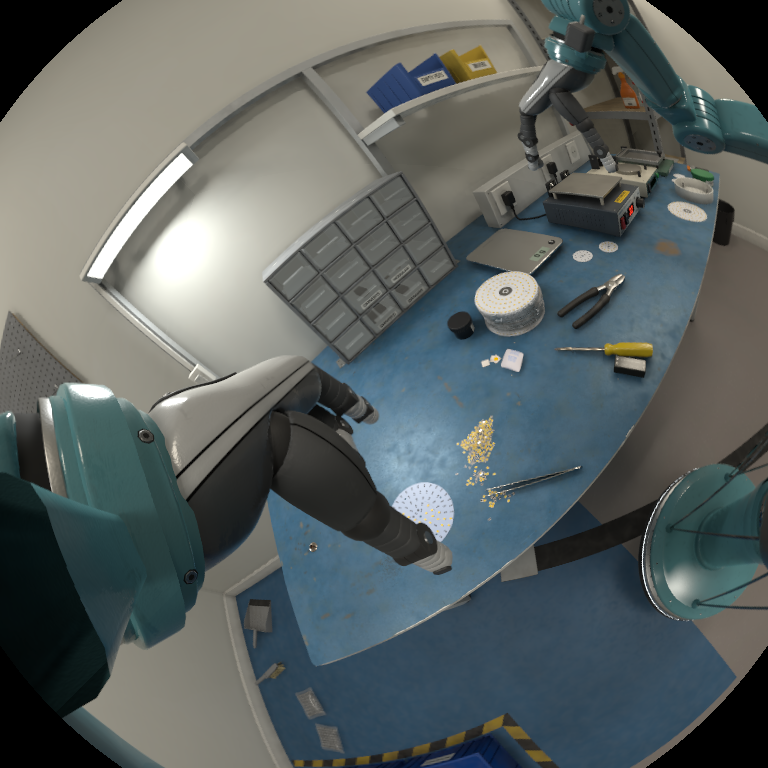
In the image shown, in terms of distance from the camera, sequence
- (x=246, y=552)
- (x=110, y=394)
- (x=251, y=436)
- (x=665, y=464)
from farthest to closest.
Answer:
(x=246, y=552)
(x=665, y=464)
(x=251, y=436)
(x=110, y=394)

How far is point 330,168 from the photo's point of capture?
1.916 feet

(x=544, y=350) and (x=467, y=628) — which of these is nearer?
(x=544, y=350)

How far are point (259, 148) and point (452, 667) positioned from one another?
1.76m

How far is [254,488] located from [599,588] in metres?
1.13

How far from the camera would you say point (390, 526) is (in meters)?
0.10

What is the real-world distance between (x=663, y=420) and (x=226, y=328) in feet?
5.20

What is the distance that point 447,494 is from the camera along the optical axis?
1.226ft

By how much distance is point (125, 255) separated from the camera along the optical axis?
451 millimetres

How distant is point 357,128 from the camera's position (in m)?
0.51

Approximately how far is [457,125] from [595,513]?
1421 mm

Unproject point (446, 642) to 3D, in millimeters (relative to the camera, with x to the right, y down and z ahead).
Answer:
(238, 986, 726)

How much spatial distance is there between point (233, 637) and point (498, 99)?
304.1 centimetres

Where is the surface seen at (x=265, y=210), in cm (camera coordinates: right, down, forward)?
(-30.4, -44.6, 57.9)

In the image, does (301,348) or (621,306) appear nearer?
(621,306)

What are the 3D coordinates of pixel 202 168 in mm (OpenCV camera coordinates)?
(-451, -536, 444)

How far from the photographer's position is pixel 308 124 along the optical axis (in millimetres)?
490

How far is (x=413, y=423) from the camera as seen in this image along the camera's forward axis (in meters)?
0.49

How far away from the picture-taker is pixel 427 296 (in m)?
0.69

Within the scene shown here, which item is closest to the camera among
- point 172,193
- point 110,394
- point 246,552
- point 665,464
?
point 110,394

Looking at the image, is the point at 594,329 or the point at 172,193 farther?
the point at 172,193

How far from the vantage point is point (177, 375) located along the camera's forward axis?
676mm

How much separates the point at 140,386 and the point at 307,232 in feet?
2.21
